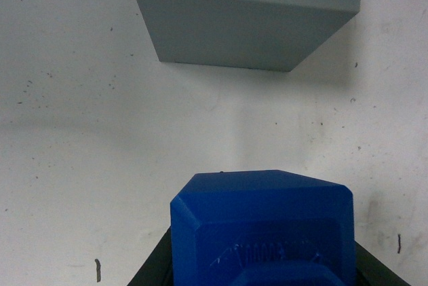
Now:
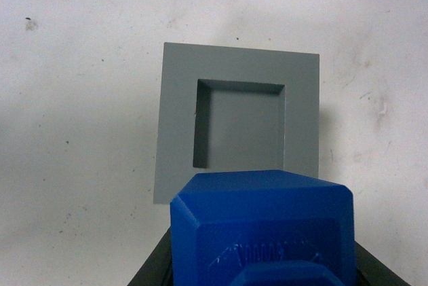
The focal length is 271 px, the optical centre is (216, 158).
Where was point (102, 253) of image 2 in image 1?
[76, 130]
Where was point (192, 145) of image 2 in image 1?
out of view
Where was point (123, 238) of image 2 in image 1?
[101, 112]
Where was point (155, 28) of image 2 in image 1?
out of view
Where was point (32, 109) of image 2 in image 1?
out of view
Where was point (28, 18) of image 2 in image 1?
out of view
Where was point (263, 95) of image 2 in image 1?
out of view
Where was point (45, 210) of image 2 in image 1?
[0, 76]
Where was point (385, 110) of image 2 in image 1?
out of view
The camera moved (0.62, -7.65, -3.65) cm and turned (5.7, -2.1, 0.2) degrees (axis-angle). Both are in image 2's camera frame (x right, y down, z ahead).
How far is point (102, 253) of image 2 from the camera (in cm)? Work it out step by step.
Match in image 1: (76, 130)
Lens distortion: small
With the camera's turn undone = (76, 130) rotated by (-5.7, 2.1, -0.2) degrees = (89, 158)
Disparity in y = 158 − 253 = -95 px
Pixels from centre = 158 − 158 = 0 px
Depth = (focal length × move down − pixels from centre × move ahead) ÷ disparity = (271 × (-7.65) − 0 × (-3.65)) ÷ (-95) = (-2073.15 − 0) ÷ (-95) = -2073.15 ÷ (-95) = 21.8 cm
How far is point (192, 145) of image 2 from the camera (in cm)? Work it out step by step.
Match in image 1: out of view, so can't triangulate
Estimated depth ≈ 14.9 cm
